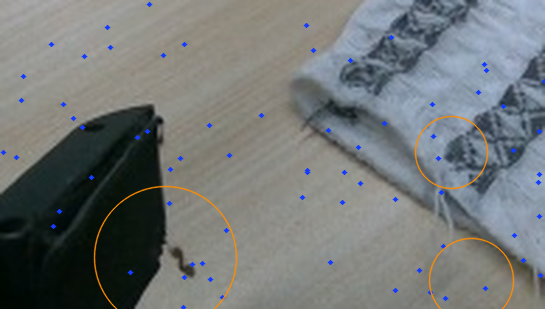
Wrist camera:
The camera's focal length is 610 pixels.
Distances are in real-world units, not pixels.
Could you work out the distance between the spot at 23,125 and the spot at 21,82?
0.5 inches
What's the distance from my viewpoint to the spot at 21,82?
6.4 inches
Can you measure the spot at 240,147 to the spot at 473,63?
2.4 inches
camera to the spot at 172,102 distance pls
6.0 inches
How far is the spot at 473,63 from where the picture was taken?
5.7 inches
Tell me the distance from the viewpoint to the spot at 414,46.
5.9 inches
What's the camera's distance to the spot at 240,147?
5.7 inches
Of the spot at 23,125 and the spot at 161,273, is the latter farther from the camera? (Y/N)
N
